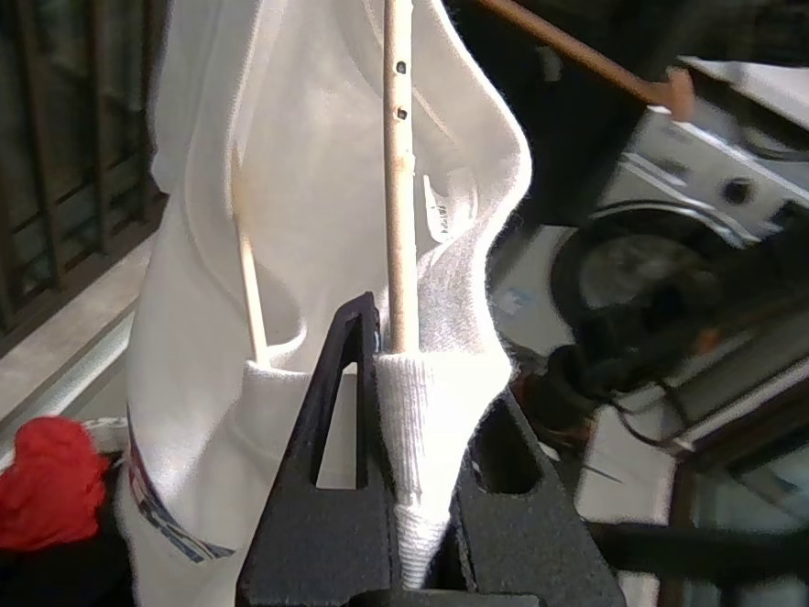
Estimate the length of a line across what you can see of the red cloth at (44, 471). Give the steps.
Physical size ≈ 19.8 cm
Endpoints: (33, 551), (52, 417)
Size in pixels = √((52 - 33)² + (551 - 417)²) = 135 px
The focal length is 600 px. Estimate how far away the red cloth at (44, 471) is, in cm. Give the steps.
Distance = focal length × physical size / size in pixels = 600 × 19.8 / 135 = 88.0 cm
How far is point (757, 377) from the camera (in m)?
1.336
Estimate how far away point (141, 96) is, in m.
1.088
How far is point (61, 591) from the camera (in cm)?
85.7
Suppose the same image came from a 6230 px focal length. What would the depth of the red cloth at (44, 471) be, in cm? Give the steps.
Distance = focal length × physical size / size in pixels = 6230 × 19.8 / 135 = 913.7 cm
